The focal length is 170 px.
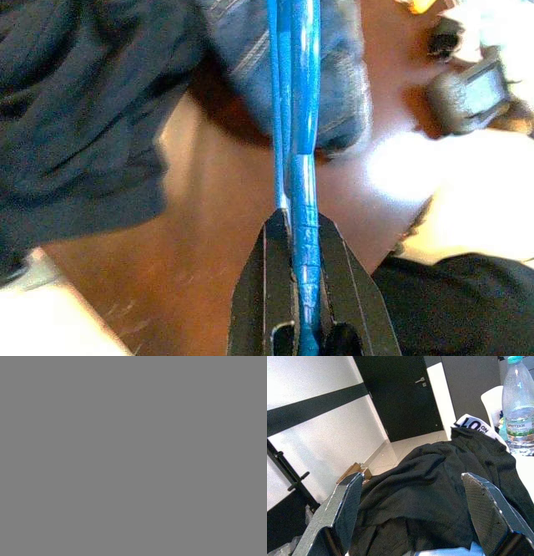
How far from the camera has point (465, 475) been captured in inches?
4.23

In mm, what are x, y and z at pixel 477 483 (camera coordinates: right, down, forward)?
(40, 15, 90)

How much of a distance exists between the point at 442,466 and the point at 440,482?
0.102ft

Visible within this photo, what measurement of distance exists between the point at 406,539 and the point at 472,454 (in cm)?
15.4

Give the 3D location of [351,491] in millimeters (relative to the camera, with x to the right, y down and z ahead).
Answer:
(-26, 18, 86)

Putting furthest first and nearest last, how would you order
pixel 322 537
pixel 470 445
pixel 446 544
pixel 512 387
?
1. pixel 512 387
2. pixel 470 445
3. pixel 446 544
4. pixel 322 537

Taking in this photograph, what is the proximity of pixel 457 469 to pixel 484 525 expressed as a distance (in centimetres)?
16.5

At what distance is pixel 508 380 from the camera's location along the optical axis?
391mm

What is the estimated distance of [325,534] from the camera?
0.215 feet

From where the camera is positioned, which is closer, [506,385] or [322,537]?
[322,537]

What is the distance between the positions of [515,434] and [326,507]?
19.83 inches

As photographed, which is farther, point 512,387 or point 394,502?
point 512,387

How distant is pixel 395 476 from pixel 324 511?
16.7 cm

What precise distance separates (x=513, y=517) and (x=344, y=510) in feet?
0.233

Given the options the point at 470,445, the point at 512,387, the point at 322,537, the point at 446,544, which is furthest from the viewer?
the point at 512,387

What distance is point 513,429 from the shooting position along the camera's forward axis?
442mm

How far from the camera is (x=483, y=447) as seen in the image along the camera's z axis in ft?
0.876

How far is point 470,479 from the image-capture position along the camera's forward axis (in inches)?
3.89

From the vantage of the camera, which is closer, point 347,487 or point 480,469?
point 347,487

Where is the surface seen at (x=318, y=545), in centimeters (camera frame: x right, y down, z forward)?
(-3.0, 3.2, 6.1)

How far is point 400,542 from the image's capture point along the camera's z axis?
20.6cm

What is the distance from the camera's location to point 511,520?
0.067 m

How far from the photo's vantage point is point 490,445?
0.877 feet
